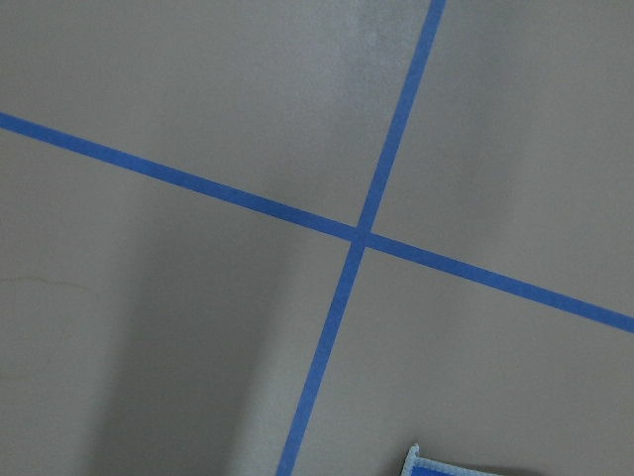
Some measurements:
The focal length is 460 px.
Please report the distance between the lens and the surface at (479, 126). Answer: about 31 cm
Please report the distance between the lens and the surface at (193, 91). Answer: about 31 cm
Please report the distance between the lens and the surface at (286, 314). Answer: about 31 cm
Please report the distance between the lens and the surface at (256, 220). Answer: about 31 cm
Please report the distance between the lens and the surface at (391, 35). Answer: about 32 cm
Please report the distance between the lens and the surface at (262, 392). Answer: about 30 cm
